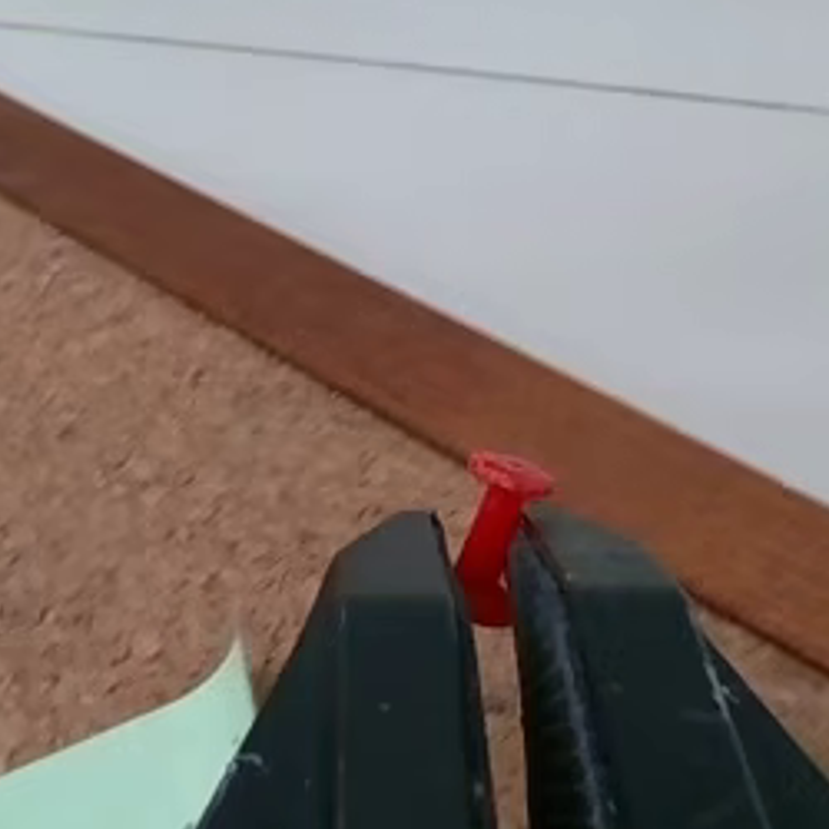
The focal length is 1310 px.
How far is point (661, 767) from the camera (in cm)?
6.7
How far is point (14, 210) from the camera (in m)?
0.209
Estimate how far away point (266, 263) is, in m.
0.184
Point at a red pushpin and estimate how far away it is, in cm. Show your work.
Pixel: (492, 532)
Opposite edges: (490, 623), (512, 459)
Apparent size = √((512 − 490)² + (623 − 459)²) = 165 px
Real size ≈ 1.4 cm
Depth = focal length × real size / apparent size = 1310 × 1.4 / 165 = 11.1 cm
